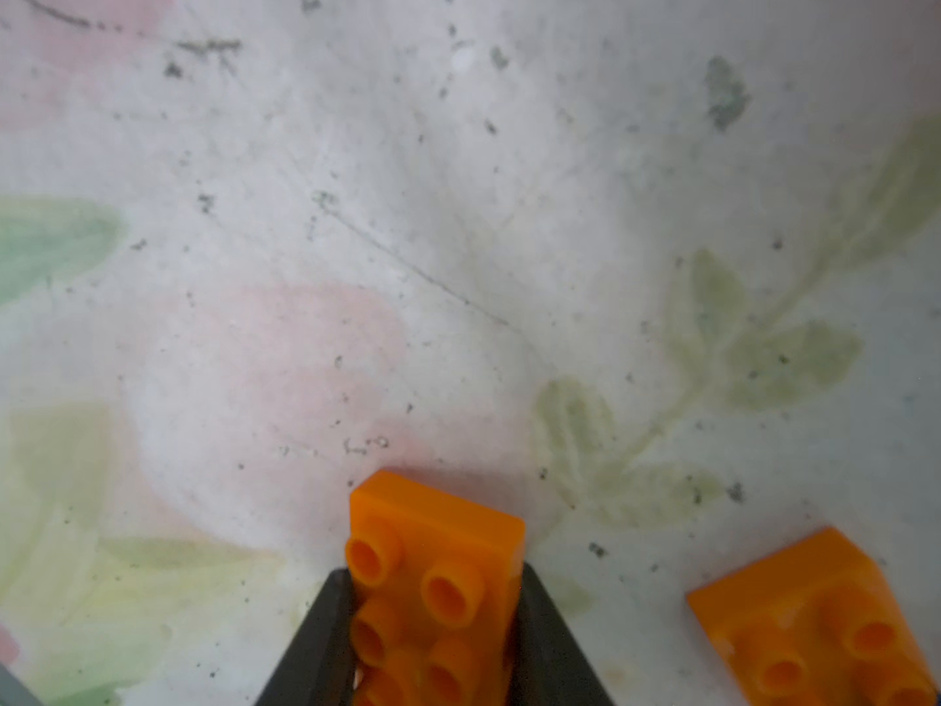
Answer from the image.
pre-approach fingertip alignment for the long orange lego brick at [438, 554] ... Right: 0.1 inches, then up: 0.9 inches.
